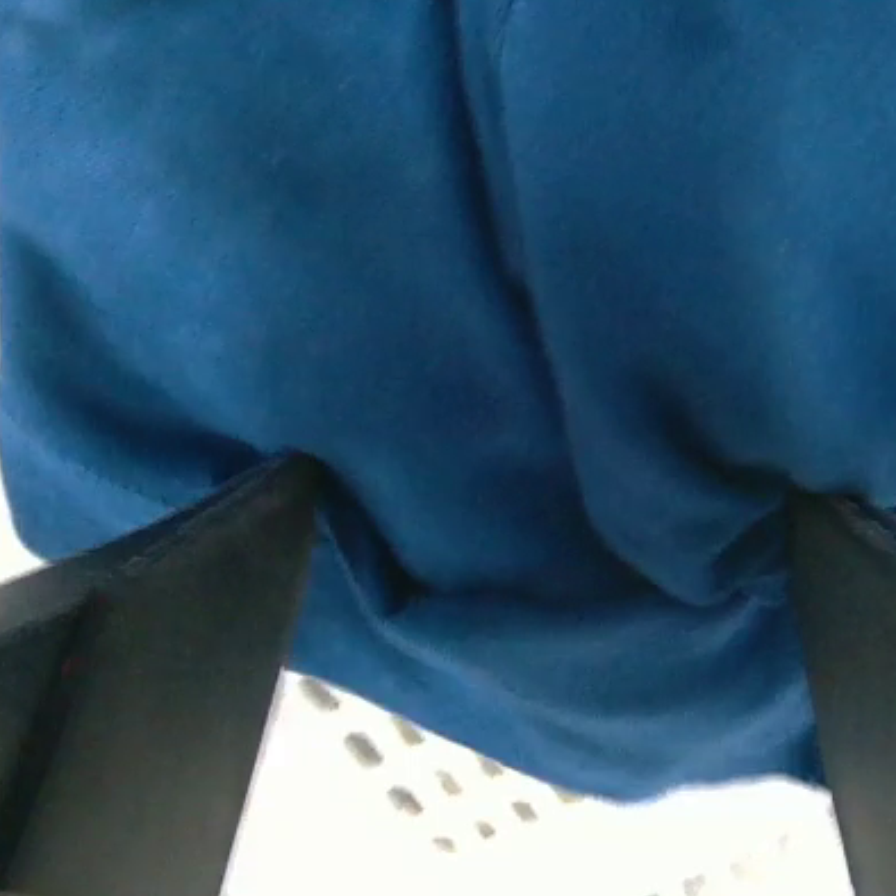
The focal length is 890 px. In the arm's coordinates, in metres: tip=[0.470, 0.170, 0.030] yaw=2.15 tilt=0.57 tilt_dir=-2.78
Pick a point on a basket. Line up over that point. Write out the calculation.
Basket: at (542, 822)
Going straight down, the gripper lands at: (545, 477)
Gap right in the image ~ -0.001 m
Gap up in the image ~ -0.087 m
Image right, in the arm's axes = (cos(yaw), sin(yaw)) = (cos(2.15), sin(2.15)) = (-0.547, 0.837)
Image up, in the arm's axes = (-sin(yaw), cos(yaw)) = (-0.837, -0.547)
Move = gap right * image right + gap up * image up = -0.001 * (-0.547, 0.837) + (-0.087) * (-0.837, -0.547) = (0.073, 0.047) m
New position = tip + move = (0.470, 0.170) + (0.073, 0.047) = (0.543, 0.217) m
Distance to move = sqrt(0.073**2 + 0.047**2) = 0.087 m
Already lined up (within 0.02 m)? 0.087 >= 0.02, so no
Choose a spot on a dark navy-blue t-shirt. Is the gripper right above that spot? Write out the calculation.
Dark navy-blue t-shirt: at (722, 162)
Going straight down, the gripper lands at: (545, 477)
Gap right in the image ~ 0.019 m
Gap up in the image ~ 0.055 m
Image right, in the arm's axes = (cos(yaw), sin(yaw)) = (cos(2.15), sin(2.15)) = (-0.547, 0.837)
Image up, in the arm's axes = (-sin(yaw), cos(yaw)) = (-0.837, -0.547)
Move = gap right * image right + gap up * image up = 0.019 * (-0.547, 0.837) + 0.055 * (-0.837, -0.547) = (-0.056, -0.014) m
New position = tip + move = (0.470, 0.170) + (-0.056, -0.014) = (0.414, 0.156) m
Distance to move = sqrt((-0.056)**2 + (-0.014)**2) = 0.058 m
Lined up (within 0.02 m)? 0.058 >= 0.02, so no
